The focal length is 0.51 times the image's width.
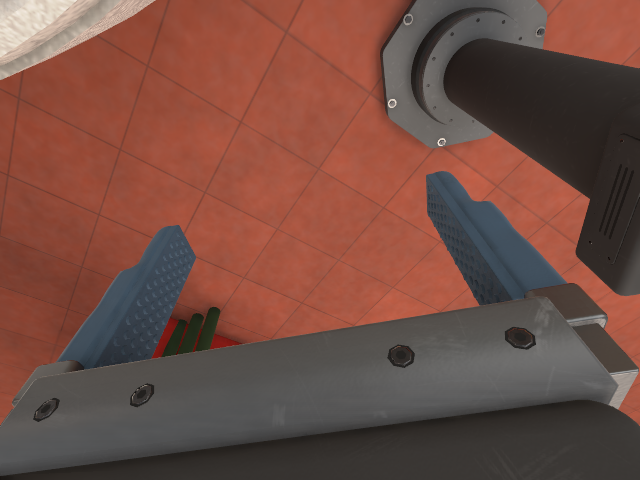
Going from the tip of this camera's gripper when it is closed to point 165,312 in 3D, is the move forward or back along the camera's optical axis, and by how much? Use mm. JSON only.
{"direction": "back", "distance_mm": 24}

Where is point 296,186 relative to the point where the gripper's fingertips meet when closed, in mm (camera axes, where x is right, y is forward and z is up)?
(-78, 1080, 186)

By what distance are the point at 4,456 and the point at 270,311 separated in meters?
1.582

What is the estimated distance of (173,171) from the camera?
118.8cm

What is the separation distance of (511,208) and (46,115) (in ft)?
5.415

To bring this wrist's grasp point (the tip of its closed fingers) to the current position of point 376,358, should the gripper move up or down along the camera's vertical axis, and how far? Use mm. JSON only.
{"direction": "down", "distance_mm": 31}

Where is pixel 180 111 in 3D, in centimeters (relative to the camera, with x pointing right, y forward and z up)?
(-44.3, 107.3, 40.8)

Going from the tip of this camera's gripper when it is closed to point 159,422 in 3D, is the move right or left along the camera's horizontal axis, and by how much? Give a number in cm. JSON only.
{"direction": "left", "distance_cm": 2.1}

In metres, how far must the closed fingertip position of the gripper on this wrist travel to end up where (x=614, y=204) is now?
0.400

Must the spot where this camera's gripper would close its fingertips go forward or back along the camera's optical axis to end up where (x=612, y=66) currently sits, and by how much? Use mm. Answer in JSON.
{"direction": "forward", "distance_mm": 328}

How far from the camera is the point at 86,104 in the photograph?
1.053 metres

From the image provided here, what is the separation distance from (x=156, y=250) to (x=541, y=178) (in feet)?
4.696

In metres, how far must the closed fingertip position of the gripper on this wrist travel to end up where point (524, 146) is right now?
0.590

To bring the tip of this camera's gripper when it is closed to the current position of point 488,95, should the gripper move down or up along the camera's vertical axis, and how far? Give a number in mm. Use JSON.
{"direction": "up", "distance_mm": 281}

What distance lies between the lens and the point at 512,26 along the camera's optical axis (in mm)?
844

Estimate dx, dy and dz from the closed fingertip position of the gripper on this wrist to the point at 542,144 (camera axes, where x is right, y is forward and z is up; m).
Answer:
(0.356, 0.374, 0.140)

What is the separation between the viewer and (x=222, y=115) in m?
1.083

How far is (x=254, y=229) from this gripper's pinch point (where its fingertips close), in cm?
120.9

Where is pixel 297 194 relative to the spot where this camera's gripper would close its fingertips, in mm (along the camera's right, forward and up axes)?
(-76, 1099, 159)

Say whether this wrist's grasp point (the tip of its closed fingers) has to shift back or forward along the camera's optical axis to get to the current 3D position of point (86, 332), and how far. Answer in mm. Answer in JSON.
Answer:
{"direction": "back", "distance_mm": 50}
